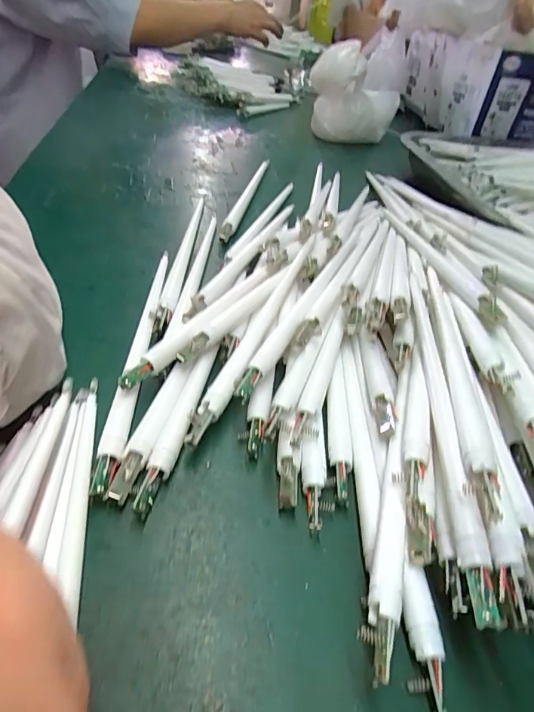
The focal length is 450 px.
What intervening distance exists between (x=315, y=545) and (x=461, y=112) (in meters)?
0.658

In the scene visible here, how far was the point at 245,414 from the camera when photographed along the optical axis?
0.736 feet

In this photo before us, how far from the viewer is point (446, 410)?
8.44 inches

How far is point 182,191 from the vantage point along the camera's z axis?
1.454 ft

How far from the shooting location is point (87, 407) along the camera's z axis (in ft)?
0.724

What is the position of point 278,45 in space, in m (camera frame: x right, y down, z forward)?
(0.028, -0.735, 1.065)

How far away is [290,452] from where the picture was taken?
20.9 cm

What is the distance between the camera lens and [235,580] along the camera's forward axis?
0.577 feet

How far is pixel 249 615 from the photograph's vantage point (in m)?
0.167

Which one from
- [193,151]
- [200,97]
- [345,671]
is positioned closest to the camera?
[345,671]

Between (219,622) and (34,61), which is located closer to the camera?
(219,622)

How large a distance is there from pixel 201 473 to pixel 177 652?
0.237 ft

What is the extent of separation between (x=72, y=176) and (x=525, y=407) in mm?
463

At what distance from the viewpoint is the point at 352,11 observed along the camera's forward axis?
3.228 feet

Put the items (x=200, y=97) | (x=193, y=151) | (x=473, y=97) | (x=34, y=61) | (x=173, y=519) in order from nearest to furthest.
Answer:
(x=173, y=519)
(x=193, y=151)
(x=473, y=97)
(x=200, y=97)
(x=34, y=61)

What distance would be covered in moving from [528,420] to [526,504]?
0.043 meters

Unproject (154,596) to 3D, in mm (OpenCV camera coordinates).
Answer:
(-42, 89, 167)

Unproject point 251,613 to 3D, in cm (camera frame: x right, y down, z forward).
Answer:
(-0.6, 9.6, 16.7)

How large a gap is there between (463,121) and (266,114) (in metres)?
0.289

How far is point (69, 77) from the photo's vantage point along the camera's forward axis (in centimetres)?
85.7

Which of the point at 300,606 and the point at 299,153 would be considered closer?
the point at 300,606

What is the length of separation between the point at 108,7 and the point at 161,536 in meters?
0.905

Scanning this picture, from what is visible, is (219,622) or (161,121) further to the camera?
(161,121)
